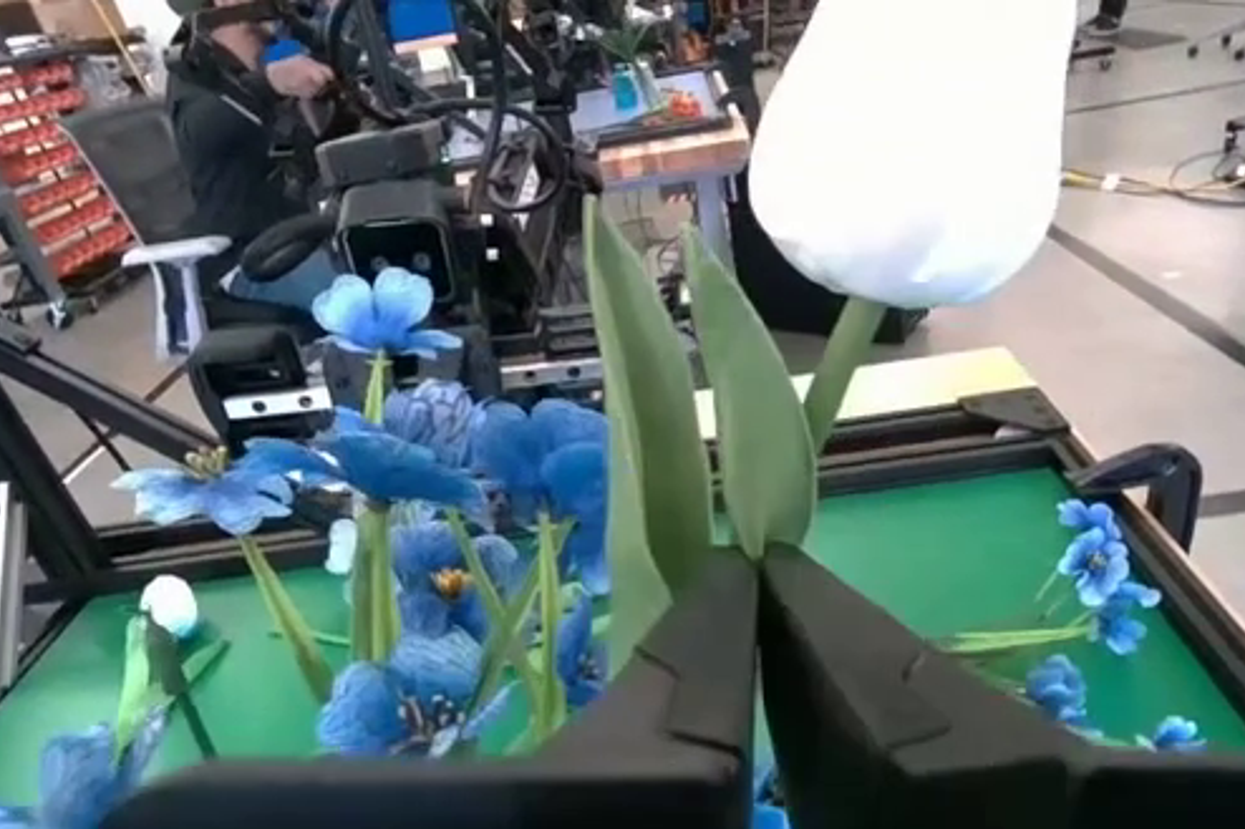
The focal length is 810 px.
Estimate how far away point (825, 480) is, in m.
0.58
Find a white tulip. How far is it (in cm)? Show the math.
Pixel: (167, 595)
Endpoints: (150, 582), (195, 627)
Size in the image = √((195 - 150)² + (627 - 582)²) = 64 px
Physical size ≈ 4.4 cm
Distance from the camera = focal length · physical size / size in the image = 810 · 4.4 / 64 = 55.7 cm
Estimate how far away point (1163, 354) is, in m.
2.24
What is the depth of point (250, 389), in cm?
35.8
